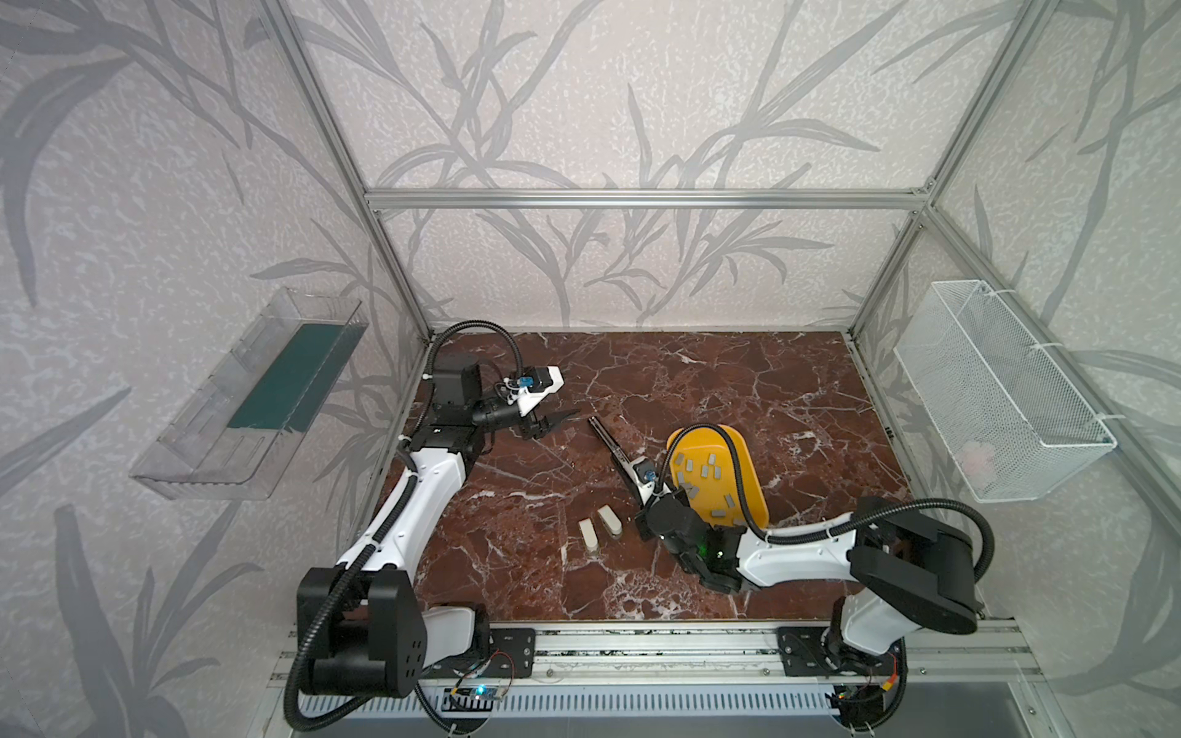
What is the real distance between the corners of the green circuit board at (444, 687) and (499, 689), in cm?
8.4
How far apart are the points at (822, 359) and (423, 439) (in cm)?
99.3
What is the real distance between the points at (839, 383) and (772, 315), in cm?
25.7
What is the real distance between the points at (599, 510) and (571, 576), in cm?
12.9
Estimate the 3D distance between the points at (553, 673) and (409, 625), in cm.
41.4
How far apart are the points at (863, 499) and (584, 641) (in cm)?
53.8
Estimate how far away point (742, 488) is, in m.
0.649
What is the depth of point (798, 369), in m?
1.170
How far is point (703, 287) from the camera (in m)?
1.184
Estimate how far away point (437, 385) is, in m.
0.622
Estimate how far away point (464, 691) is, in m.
0.722
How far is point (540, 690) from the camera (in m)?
0.729
